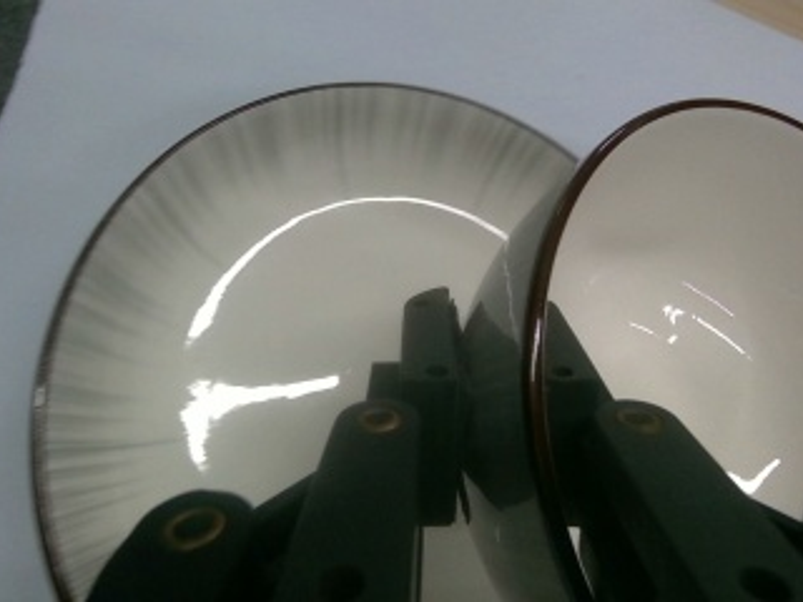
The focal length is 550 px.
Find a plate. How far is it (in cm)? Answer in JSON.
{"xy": [337, 201], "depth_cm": 16.9}
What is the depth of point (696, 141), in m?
0.113
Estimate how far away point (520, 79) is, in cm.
23.3
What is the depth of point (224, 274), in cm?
14.8
